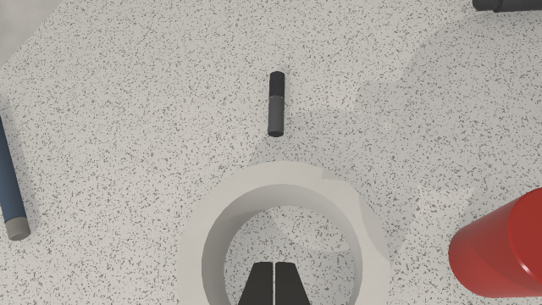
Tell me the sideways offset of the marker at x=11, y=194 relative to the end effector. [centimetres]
From here, 16.9 cm left.

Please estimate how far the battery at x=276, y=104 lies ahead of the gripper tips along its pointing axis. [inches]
Around 5.4 in forward.

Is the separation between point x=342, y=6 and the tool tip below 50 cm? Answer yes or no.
Yes.

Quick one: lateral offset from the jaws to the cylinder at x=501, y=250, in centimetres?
Should be 9.0 cm right.

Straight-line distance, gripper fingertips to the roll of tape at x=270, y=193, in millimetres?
Approximately 77 mm.

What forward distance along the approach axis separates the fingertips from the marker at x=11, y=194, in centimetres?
About 11.1 cm.

